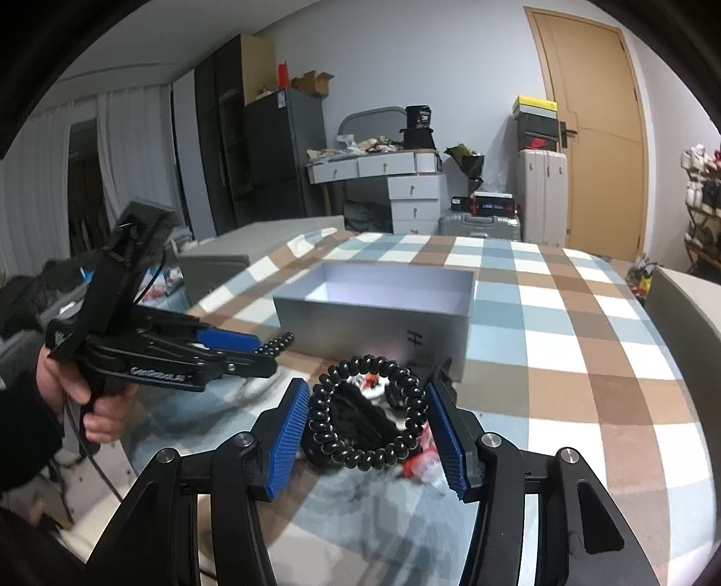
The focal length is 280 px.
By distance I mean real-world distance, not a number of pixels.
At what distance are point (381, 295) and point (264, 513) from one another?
258 mm

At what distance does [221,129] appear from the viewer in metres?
1.99

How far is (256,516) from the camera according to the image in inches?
1.96

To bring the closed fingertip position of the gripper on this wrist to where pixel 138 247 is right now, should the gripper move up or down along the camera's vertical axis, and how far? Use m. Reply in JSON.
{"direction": "up", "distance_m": 0.073}

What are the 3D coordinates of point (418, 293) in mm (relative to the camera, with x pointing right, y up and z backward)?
(56, 22, -303)

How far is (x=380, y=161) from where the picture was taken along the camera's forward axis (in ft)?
5.33

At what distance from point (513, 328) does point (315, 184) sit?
6.966ft

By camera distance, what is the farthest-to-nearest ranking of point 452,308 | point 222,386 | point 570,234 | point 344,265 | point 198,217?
point 198,217, point 570,234, point 344,265, point 452,308, point 222,386

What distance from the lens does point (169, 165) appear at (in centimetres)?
239.7

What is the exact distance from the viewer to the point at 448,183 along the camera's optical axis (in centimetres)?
188.6

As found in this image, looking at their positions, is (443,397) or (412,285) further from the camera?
(412,285)

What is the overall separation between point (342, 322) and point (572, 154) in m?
2.27

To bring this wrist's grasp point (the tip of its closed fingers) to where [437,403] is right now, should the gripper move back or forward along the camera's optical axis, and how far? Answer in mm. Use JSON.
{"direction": "back", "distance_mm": 32}

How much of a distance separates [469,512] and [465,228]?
1.49m

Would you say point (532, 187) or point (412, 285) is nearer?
point (412, 285)

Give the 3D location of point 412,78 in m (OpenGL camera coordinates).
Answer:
(0.348, 1.841, -1.584)

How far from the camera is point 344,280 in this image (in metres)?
0.35

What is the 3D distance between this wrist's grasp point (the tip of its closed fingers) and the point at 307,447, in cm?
7.7

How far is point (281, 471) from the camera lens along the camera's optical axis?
0.230ft

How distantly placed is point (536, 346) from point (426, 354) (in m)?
0.13

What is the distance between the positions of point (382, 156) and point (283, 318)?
1.68 meters

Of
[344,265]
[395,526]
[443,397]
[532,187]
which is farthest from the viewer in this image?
[532,187]

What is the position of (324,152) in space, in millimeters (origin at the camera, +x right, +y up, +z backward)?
(-350, 1294, -1956)

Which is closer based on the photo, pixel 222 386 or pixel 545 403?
pixel 545 403

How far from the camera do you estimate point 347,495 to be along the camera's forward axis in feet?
0.47

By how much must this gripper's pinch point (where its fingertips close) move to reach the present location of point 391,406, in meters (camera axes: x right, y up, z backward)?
(0.017, -0.035, -0.076)

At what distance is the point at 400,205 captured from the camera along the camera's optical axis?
1.75 metres
